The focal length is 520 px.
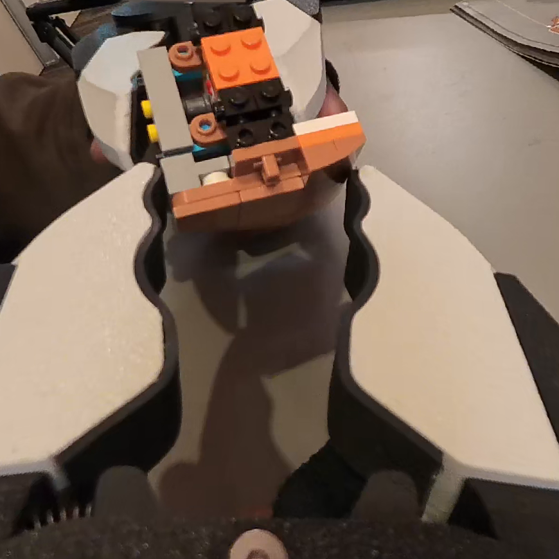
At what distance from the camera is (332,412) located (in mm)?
82

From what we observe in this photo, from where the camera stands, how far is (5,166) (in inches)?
11.80

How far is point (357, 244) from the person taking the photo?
10.3 cm

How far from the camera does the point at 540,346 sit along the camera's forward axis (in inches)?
3.26

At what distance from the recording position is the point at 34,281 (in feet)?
0.287

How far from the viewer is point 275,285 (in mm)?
251

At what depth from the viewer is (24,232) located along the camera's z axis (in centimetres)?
31.2
